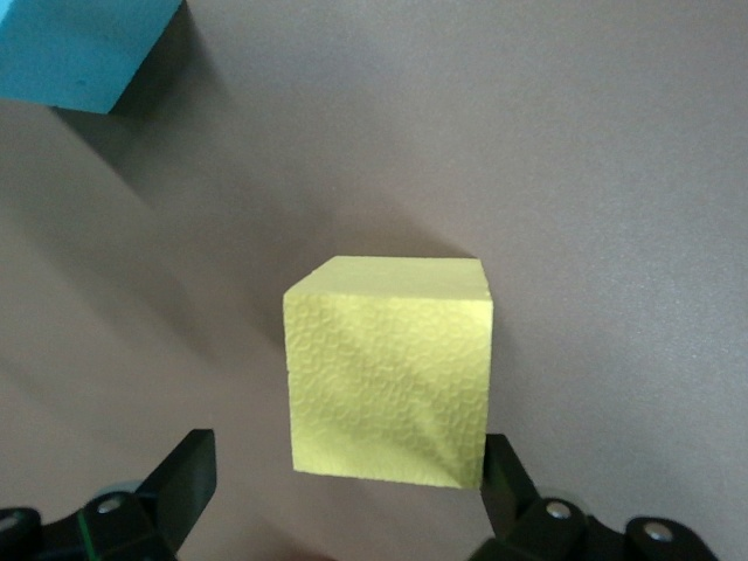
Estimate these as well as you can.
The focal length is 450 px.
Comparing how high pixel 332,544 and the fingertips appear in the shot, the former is lower.
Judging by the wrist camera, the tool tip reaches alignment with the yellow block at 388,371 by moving up.
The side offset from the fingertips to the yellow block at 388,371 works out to 13 millimetres to the right.
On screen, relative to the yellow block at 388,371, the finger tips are lower.
